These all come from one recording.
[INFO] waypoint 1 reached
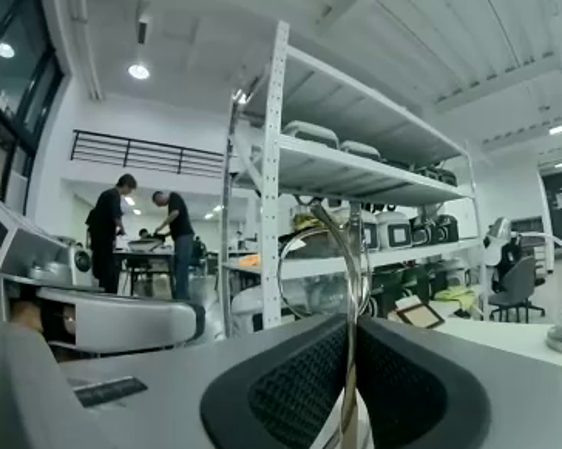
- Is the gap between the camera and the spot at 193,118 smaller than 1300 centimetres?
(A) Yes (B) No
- A
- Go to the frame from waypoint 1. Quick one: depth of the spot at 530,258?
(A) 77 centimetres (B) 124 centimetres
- B
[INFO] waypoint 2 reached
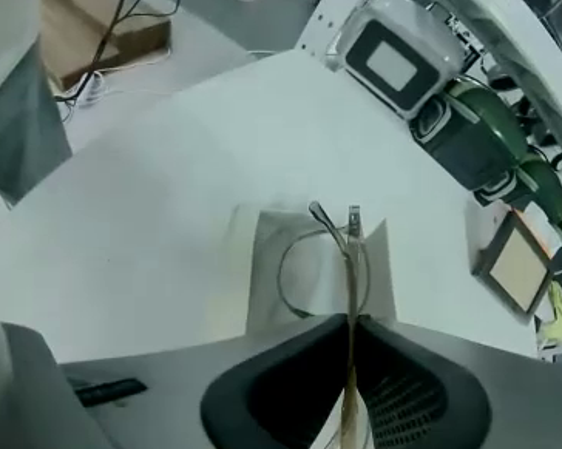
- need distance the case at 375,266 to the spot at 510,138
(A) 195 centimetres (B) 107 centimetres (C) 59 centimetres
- C
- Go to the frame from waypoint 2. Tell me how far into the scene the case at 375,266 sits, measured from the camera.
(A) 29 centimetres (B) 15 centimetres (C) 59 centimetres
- B
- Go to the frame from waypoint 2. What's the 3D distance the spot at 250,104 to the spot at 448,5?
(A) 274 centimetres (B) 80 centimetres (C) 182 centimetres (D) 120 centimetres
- B
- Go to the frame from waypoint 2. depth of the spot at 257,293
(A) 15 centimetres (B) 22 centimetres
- A
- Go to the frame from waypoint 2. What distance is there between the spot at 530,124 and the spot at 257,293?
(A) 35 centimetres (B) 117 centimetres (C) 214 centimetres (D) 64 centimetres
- B
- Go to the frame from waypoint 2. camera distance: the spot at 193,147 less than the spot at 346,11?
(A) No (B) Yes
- B
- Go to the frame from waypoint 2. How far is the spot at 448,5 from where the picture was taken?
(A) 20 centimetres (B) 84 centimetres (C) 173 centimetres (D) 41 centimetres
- D
